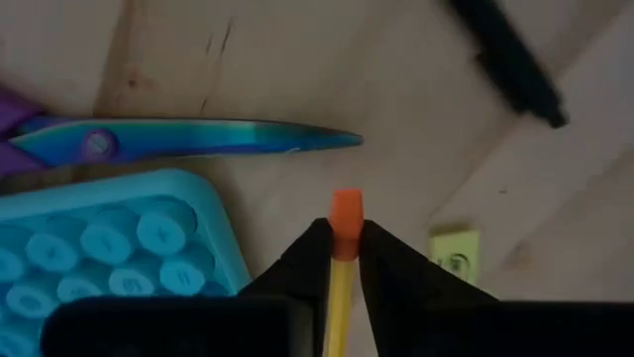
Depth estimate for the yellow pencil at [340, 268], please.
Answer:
4.1 inches
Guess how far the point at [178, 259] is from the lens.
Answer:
4.6 inches
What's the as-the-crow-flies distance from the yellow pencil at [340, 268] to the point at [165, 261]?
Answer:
2.5 inches
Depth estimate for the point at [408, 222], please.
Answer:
5.7 inches
